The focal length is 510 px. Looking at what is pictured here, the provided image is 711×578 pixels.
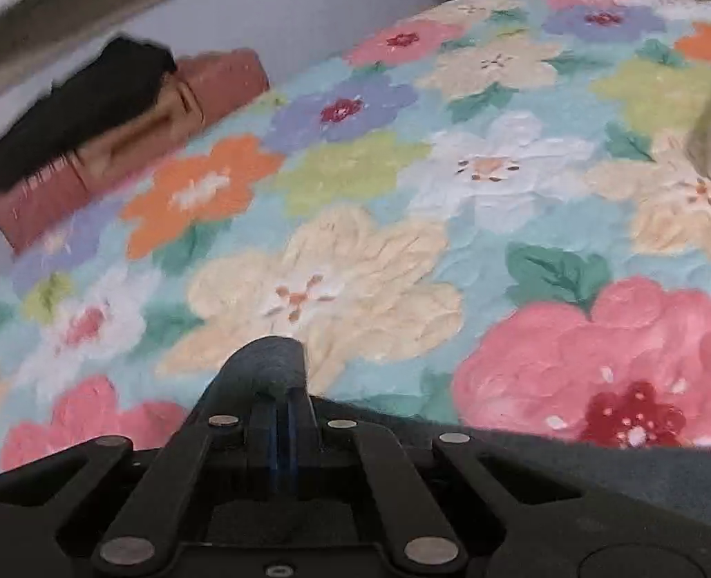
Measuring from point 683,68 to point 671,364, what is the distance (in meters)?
0.353

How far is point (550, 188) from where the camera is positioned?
1.020 ft

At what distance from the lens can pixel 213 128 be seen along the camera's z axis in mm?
574

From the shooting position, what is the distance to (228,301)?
0.314 m

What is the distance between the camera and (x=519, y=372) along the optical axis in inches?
8.58

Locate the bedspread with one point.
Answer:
(391, 235)

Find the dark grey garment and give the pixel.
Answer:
(674,482)

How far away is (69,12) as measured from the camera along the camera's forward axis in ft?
2.210

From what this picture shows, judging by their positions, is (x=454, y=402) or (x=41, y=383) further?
(x=41, y=383)

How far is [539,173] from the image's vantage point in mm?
327

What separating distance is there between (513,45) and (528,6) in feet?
0.534

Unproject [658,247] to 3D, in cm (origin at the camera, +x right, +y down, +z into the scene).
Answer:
(16.7, -2.2, 24.7)

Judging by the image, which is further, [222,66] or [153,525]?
[222,66]

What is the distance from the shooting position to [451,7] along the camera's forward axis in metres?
0.703

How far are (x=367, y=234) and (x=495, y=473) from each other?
25.4 cm

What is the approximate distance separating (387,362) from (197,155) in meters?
0.371

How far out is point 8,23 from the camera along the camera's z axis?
612 mm

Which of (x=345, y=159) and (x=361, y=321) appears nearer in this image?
(x=361, y=321)

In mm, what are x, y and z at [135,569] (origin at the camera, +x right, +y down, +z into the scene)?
(-24, 33, 49)
